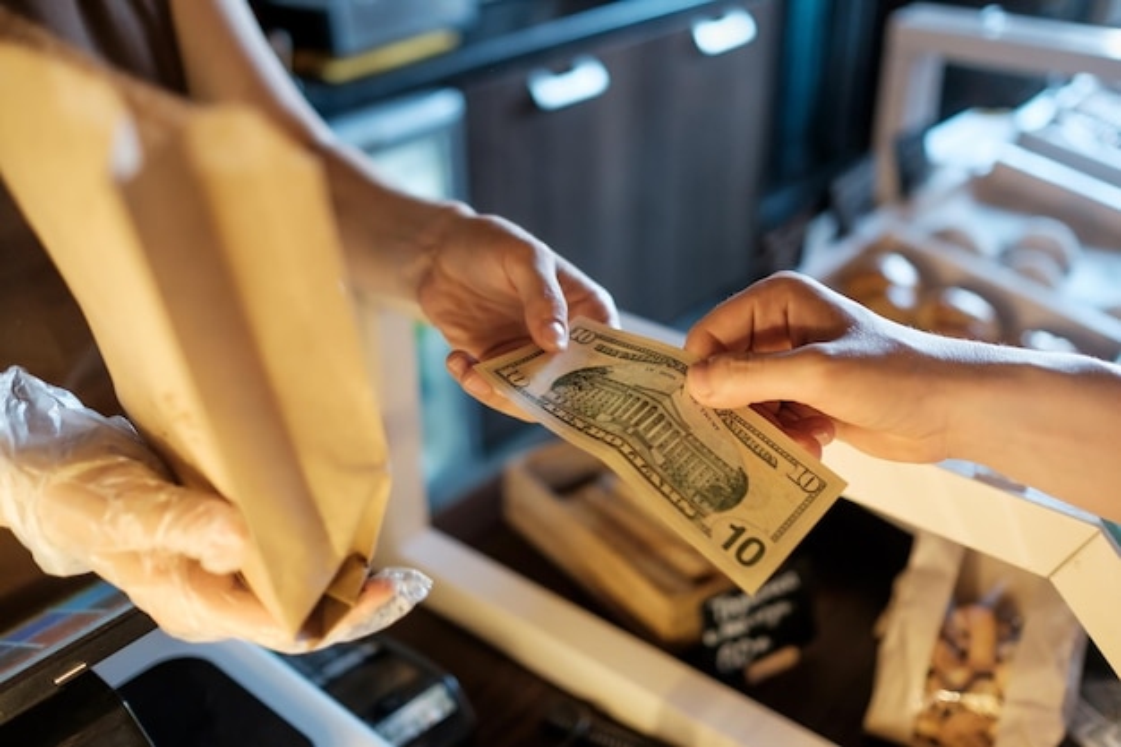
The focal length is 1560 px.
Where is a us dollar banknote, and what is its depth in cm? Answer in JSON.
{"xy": [676, 445], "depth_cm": 67.3}
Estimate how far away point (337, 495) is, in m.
0.553
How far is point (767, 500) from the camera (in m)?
0.662
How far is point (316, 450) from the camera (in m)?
0.538
